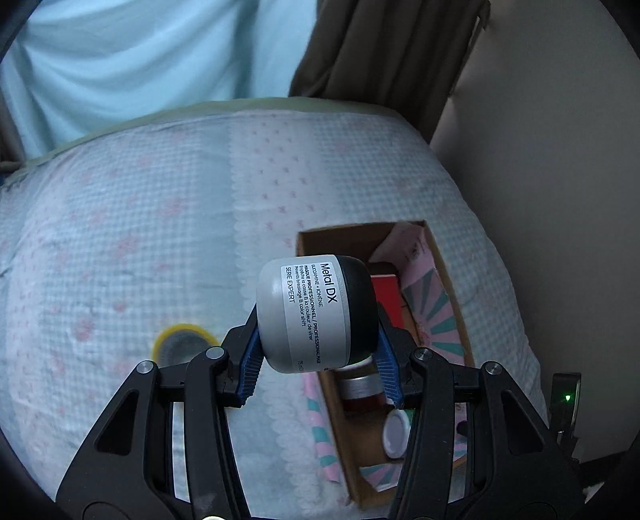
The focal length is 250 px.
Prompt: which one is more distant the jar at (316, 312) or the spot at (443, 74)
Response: the spot at (443, 74)

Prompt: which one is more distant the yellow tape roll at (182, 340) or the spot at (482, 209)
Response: the spot at (482, 209)

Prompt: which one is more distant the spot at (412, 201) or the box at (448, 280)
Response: the spot at (412, 201)

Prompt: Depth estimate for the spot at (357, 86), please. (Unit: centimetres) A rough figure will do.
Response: around 61 centimetres

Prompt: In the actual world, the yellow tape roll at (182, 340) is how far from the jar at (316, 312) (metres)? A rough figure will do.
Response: around 0.27 metres

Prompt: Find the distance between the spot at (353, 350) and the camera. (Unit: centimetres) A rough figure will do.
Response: around 9 centimetres

